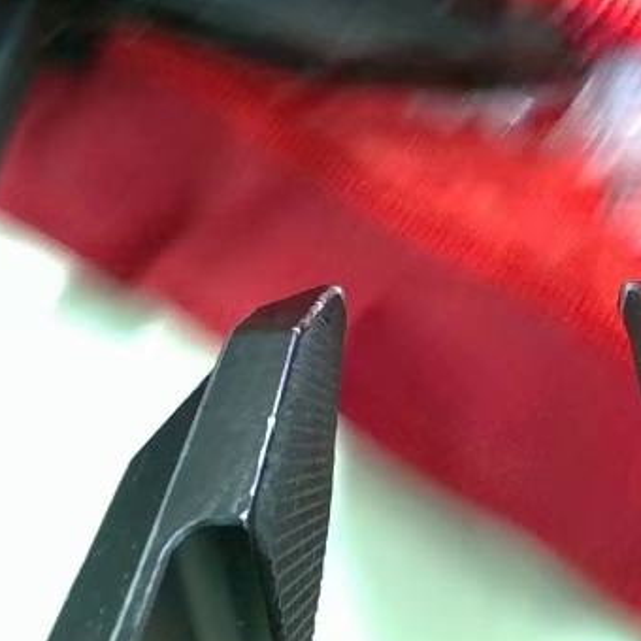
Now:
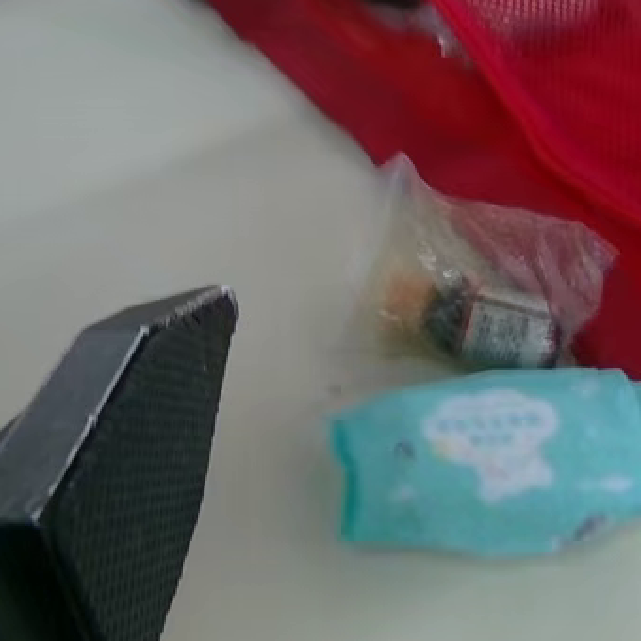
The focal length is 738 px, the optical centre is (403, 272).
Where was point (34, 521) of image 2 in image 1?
on the gripper
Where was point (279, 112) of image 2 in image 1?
hidden
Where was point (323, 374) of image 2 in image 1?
out of view
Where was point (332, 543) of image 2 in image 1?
out of view
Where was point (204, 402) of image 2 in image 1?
on the gripper
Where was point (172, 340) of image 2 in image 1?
on the gripper
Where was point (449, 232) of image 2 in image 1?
out of view
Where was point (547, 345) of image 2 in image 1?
out of view
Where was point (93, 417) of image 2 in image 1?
on the gripper
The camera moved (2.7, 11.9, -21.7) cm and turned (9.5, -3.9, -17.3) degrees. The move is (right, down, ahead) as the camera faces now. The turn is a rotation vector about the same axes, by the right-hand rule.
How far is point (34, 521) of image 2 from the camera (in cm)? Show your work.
In image 1: it moves with the camera, so can't triangulate
Depth: about 5.5 cm
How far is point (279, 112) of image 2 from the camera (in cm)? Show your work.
In image 1: hidden, so can't triangulate
Depth: about 31.1 cm
